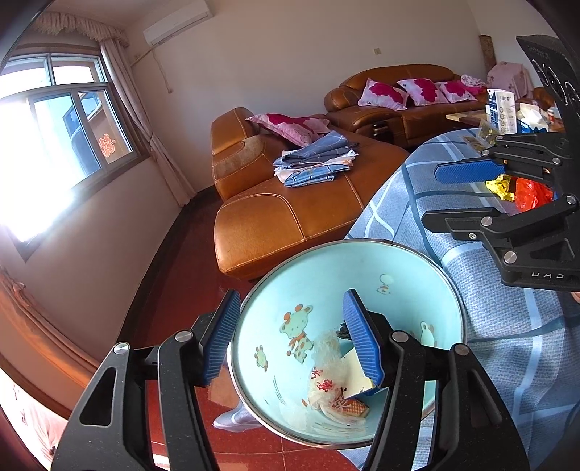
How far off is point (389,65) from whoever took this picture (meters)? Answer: Approx. 1.98 m.
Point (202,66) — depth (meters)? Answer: Approx. 1.81 m.
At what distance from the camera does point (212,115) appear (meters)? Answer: Approx. 2.15 m.
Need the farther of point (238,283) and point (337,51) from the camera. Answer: Point (337,51).
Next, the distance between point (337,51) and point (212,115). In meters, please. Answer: Approx. 1.65 m.
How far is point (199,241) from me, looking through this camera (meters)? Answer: Approx. 1.79 m.
